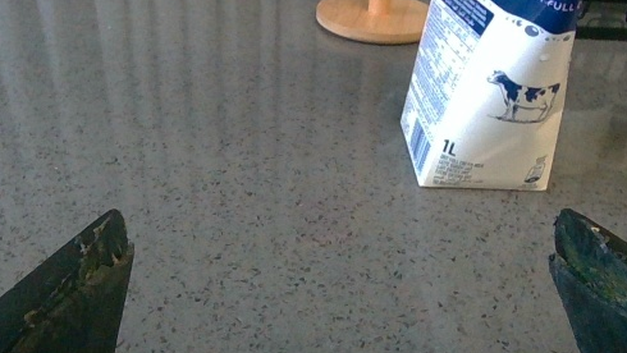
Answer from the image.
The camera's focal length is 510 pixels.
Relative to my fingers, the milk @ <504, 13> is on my right.
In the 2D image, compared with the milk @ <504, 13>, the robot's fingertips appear lower.
